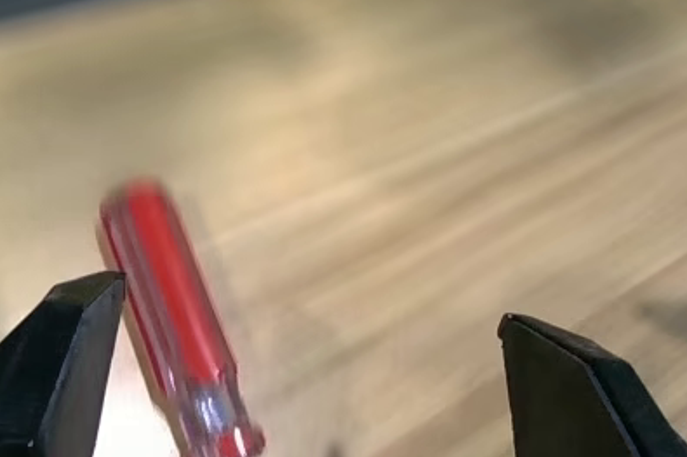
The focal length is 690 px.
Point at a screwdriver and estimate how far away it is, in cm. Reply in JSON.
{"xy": [180, 331], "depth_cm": 18.5}
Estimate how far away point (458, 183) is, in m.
0.243
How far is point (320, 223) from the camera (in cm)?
22.6
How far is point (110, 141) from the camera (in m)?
0.221
